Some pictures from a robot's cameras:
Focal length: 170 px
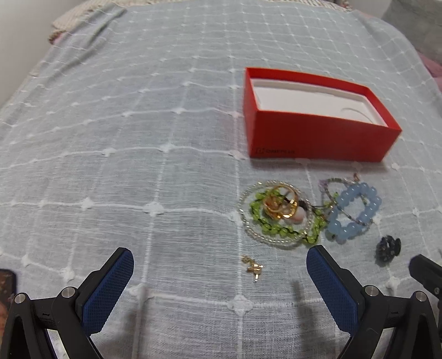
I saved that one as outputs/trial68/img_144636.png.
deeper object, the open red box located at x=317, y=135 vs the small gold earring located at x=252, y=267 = open red box
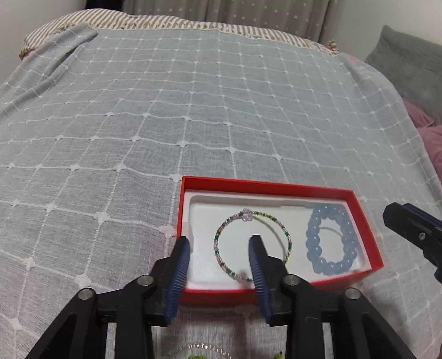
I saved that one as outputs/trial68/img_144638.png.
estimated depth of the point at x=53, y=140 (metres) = 0.242
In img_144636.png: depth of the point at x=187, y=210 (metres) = 0.162
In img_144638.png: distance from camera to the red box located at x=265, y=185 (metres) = 0.174
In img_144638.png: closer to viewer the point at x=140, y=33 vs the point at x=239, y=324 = point at x=239, y=324
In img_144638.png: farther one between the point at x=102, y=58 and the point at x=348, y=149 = point at x=102, y=58
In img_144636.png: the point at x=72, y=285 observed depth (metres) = 0.115
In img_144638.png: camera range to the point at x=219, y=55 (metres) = 0.534
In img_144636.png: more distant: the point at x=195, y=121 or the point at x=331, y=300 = point at x=195, y=121
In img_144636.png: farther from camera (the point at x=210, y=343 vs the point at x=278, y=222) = point at x=278, y=222
